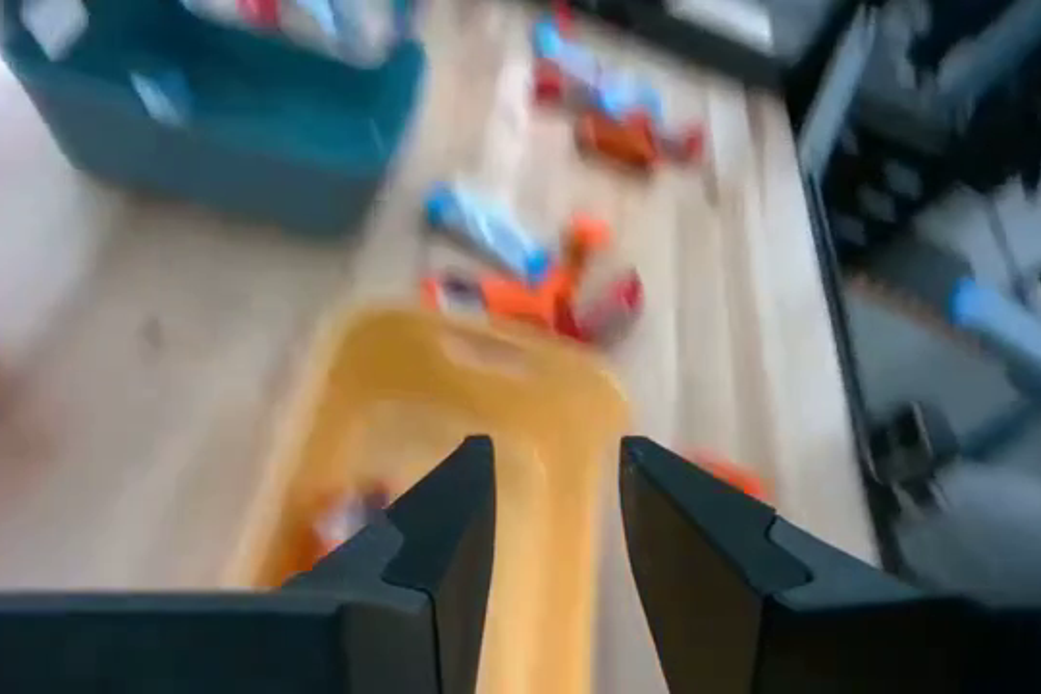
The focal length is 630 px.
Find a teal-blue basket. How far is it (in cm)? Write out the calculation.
Location: (276, 155)
Edge pixels: (20, 79), (398, 143)
Size in the image = sqrt((398 - 20)**2 + (143 - 79)**2) = 383 px
True size ~ 20.6 cm
Depth = focal length * true size / size in the image = 630 * 20.6 / 383 = 33.9 cm
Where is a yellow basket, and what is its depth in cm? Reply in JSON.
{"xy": [423, 378], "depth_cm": 32.2}
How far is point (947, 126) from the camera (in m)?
0.717
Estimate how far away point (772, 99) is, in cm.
66.4
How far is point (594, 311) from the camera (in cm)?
40.1
